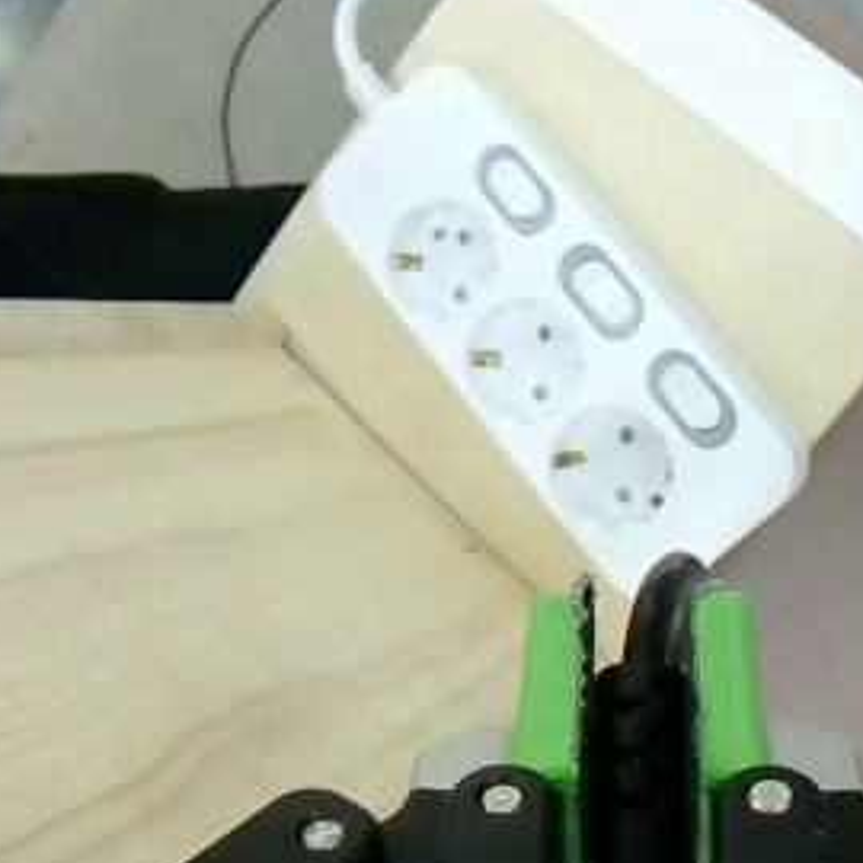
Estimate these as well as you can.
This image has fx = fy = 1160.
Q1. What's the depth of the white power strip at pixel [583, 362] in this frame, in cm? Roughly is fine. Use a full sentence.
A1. The estimated depth of the white power strip at pixel [583, 362] from the camera is 34 cm.

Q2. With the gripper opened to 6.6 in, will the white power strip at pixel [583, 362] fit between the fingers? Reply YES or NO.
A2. YES

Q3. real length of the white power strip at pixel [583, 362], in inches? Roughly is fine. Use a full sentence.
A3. The length of the white power strip at pixel [583, 362] is about 7 in.

